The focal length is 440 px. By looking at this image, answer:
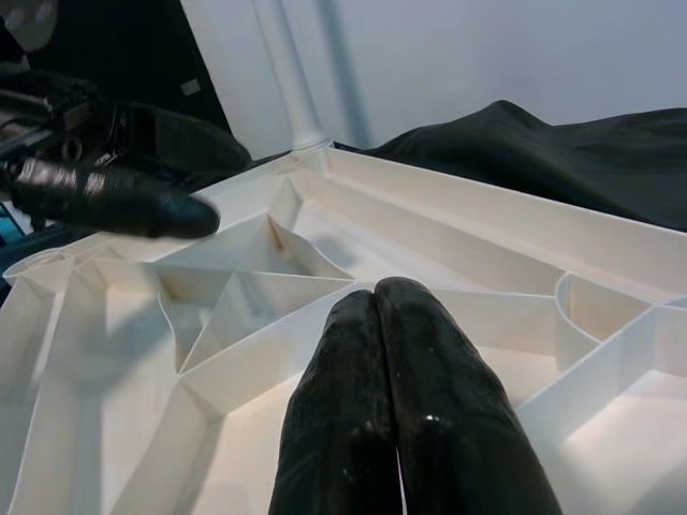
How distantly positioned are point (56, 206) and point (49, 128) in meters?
0.047

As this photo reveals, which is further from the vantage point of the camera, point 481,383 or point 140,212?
point 140,212

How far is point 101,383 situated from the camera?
19.3cm

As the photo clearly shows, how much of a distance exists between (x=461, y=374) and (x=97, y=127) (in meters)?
0.201

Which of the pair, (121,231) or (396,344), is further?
(121,231)

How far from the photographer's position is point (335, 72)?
0.717 meters

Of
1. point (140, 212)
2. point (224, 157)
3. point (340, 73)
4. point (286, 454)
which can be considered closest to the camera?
point (286, 454)

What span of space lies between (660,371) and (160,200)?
165 millimetres

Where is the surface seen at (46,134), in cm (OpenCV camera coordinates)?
(-11.3, -4.5, 16.4)

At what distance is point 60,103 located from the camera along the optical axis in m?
0.173

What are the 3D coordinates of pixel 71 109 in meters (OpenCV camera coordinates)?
(-0.113, -0.059, 0.179)

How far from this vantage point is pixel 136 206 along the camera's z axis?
143mm

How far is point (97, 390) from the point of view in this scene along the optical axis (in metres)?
0.188

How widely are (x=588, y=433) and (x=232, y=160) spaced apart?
0.601ft

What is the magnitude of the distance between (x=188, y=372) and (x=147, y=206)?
0.190 feet

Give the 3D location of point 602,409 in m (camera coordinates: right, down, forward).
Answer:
(0.076, 0.046, 0.127)

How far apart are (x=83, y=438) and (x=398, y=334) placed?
0.496 ft

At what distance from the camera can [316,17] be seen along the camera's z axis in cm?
69.4

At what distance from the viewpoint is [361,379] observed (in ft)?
0.212

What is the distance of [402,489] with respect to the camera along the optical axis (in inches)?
2.39

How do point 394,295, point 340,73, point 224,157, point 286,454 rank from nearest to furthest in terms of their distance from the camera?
point 286,454 < point 394,295 < point 224,157 < point 340,73

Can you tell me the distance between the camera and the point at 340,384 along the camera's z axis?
6.3 cm

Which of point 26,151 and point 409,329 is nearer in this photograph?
point 409,329
